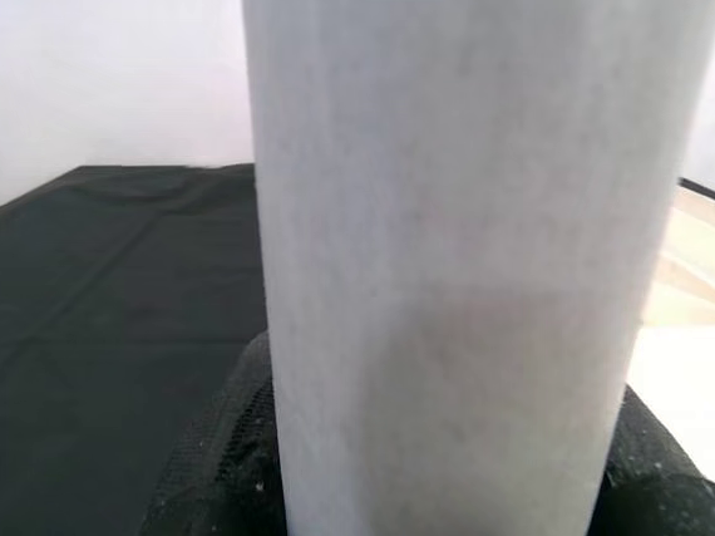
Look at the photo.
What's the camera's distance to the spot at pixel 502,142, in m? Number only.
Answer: 0.041
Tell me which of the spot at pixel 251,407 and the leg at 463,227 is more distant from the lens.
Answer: spot at pixel 251,407
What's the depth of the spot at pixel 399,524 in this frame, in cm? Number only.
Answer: 5.3
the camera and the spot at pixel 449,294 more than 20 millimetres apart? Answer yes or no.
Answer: Yes
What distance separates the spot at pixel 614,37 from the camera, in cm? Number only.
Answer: 3.7
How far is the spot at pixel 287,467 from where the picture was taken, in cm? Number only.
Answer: 5.8
